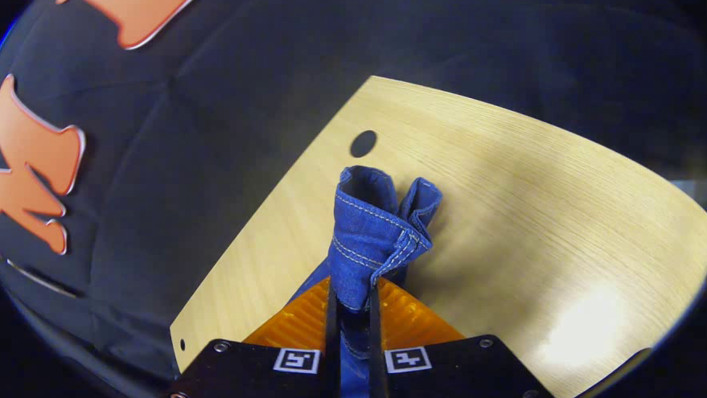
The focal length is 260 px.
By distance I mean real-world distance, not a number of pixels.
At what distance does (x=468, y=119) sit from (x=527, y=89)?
357 mm

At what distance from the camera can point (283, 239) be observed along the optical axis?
1.414ft

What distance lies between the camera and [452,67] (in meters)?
0.472

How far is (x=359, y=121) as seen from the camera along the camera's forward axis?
453mm

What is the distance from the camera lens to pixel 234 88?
34.1cm

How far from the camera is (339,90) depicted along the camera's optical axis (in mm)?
476

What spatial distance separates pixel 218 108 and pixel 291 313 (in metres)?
0.380

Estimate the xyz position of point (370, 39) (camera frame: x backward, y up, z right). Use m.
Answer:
(-0.419, 0.357, 0.036)

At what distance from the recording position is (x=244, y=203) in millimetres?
511

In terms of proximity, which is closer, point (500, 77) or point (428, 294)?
point (428, 294)

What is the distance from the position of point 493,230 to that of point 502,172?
0.072 metres

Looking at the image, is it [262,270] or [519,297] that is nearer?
[519,297]

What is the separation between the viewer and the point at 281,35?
323mm

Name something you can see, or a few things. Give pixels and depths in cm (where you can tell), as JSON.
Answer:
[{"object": "jeans", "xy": [371, 228]}, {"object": "wooden table", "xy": [554, 196], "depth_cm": 19.1}]

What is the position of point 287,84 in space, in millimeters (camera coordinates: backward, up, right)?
(-396, 226, -116)

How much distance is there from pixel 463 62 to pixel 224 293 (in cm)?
78.7

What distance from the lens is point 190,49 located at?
25.5 cm
